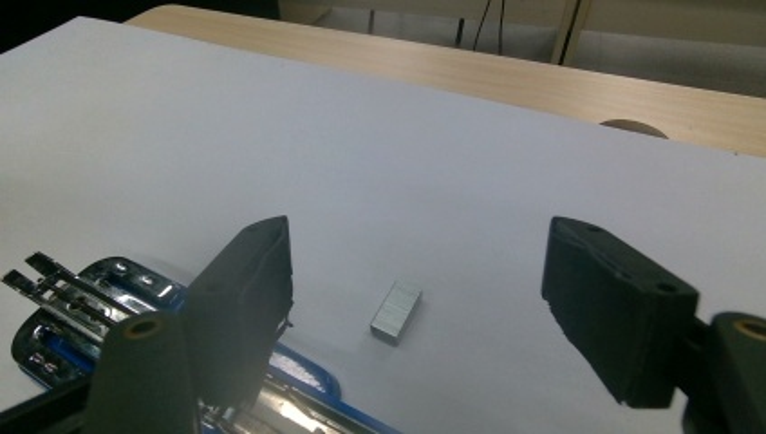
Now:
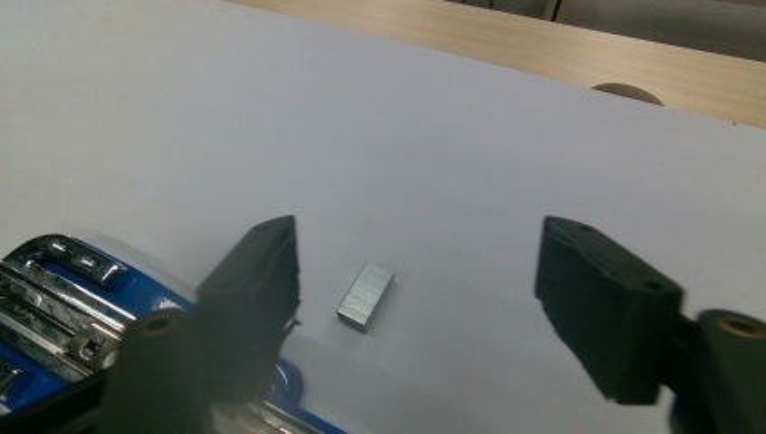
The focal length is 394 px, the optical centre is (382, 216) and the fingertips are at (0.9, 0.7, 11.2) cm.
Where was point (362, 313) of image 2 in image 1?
[393, 327]
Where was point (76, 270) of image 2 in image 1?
[137, 287]
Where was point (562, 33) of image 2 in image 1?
[569, 75]
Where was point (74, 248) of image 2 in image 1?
[135, 269]
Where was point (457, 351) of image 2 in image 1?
[483, 362]
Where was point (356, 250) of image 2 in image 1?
[386, 270]
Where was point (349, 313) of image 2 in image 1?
[381, 326]
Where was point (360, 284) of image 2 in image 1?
[391, 301]
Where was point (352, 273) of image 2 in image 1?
[383, 290]
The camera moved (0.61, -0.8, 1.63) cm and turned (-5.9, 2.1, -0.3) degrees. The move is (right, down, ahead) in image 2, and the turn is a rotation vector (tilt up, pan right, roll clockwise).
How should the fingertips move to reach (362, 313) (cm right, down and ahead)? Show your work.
Match in image 1: (393, 327)
Lens distortion: small
With the camera's turn undone = (393, 327) rotated by (5.9, -2.1, 0.3) degrees = (378, 284)
Parallax in y = 284 - 313 = -29 px
Pixels from centre = 284 - 216 = 68 px
Depth = (focal length * move down - pixels from centre * move ahead) / parallax = (394 * (-0.8) - 68 * 1.63) / (-29) = (-315.2 - 110.84) / (-29) = -426.04 / (-29) = 14.7 cm
Right of the camera = (x - centre x) * depth / focal length = (362 - 382) * 14.7 / 394 = -0.7 cm
Down from the camera = (y - centre y) * depth / focal length = (313 - 216) * 14.7 / 394 = 3.6 cm
From the fingertips = (right, down, depth) - fingertips = (-0.7, 3.6, 14.7) - (0.9, 0.7, 11.2) = (-1.6, 2.9, 3.5) cm
Is that point where the fingertips would close? no
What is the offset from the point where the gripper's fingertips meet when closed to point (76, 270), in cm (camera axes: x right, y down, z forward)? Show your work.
Match in image 1: (137, 287)
Lens distortion: small
With the camera's turn undone = (137, 287) rotated by (5.9, -2.1, 0.3) degrees = (120, 246)
Parallax in x = 120 - 76 = 44 px
Pixels from centre = 120 - 382 = -262 px
Depth = (focal length * move right - pixels from centre * move ahead) / parallax = (394 * 0.61 - (-262) * 1.63) / 44 = (240.34 - (-427.06)) / 44 = 667.4 / 44 = 15.2 cm
Right of the camera = (x - centre x) * depth / focal length = (76 - 382) * 15.2 / 394 = -11.8 cm
Down from the camera = (y - centre y) * depth / focal length = (270 - 216) * 15.2 / 394 = 2.1 cm
From the fingertips = (right, down, depth) - fingertips = (-11.8, 2.1, 15.2) - (0.9, 0.7, 11.2) = (-12.7, 1.4, 4.0) cm
Is that point where the fingertips would close? no
